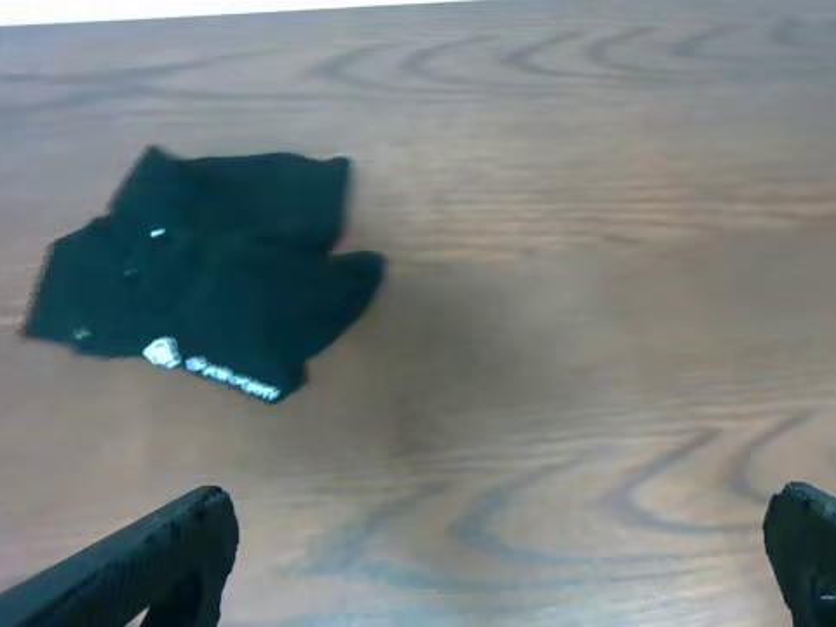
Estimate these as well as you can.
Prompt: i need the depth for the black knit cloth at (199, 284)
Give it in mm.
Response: It's 404 millimetres away.

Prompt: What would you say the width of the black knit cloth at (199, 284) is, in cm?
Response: roughly 21.3 centimetres

